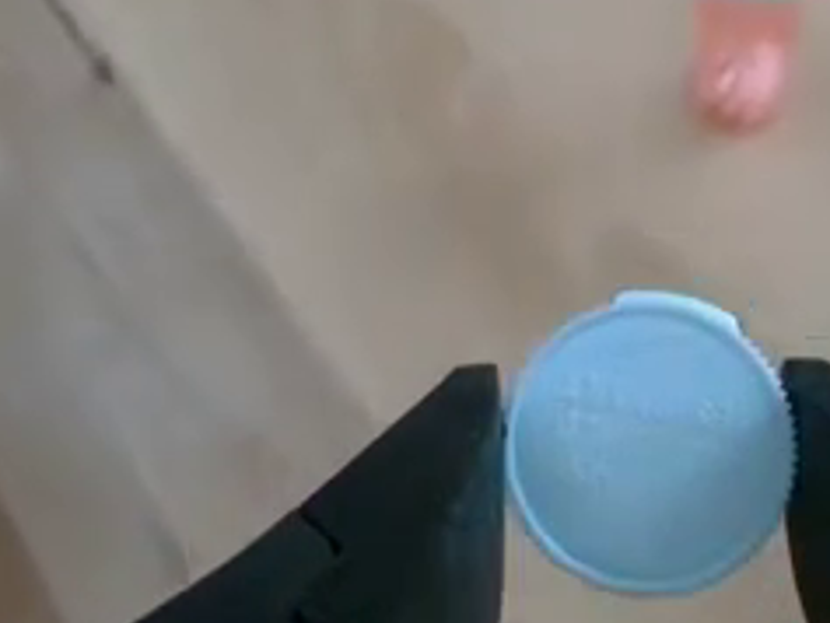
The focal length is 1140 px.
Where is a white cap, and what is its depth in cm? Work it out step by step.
Position in the image: (653, 442)
Opposite edges: (649, 292), (649, 593)
Span in pixels = 593 − 292 = 301 px
Actual span ≈ 2.6 cm
Depth = focal length × actual span ÷ span in pixels = 1140 × 2.6 ÷ 301 = 9.8 cm
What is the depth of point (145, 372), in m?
0.42
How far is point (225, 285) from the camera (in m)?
0.43
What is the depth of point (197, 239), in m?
0.45
